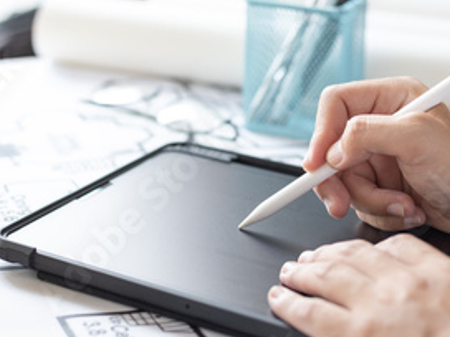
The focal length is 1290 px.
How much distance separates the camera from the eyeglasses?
0.951m
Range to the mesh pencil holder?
0.874m
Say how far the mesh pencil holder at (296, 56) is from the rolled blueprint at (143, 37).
0.166m
